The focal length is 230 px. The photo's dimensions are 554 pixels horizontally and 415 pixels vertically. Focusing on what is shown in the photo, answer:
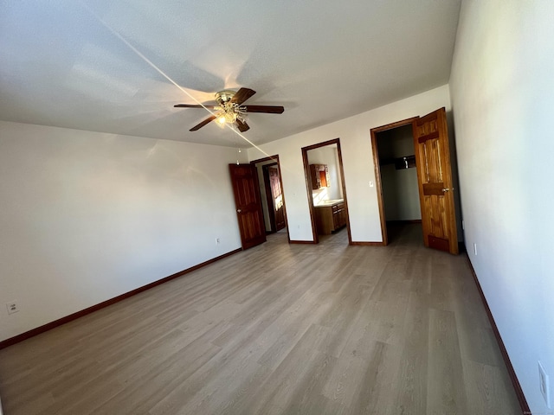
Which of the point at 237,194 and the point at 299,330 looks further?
the point at 237,194

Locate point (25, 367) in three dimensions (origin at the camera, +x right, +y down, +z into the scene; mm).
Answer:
(-2311, 1467, 2076)

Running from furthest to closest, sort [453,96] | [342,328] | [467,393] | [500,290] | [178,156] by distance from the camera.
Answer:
[178,156] → [453,96] → [342,328] → [500,290] → [467,393]

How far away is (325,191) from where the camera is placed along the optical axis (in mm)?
6793

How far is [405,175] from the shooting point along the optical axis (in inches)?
229

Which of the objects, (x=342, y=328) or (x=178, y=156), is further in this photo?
(x=178, y=156)

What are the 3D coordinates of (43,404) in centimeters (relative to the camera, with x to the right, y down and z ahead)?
(-167, 141, 162)

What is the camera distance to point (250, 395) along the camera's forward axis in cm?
142

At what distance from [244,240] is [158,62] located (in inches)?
157

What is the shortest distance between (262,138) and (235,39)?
3.10m

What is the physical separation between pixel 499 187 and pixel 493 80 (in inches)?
21.9

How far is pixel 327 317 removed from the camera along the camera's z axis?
2.13m

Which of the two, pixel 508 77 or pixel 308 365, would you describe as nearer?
pixel 508 77

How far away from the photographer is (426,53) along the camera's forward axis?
7.64ft

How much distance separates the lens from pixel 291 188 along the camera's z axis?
16.8 ft

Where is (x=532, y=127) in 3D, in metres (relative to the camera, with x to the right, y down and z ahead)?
(0.91, -0.28, 0.80)

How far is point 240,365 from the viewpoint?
66.5 inches

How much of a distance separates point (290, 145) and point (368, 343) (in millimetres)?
4033

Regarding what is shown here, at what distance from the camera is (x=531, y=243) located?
92cm

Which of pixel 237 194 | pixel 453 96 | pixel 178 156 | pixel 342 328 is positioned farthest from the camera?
pixel 237 194

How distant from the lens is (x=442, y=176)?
121 inches

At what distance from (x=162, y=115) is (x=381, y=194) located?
3.66m

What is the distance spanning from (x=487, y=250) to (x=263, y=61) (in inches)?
95.5
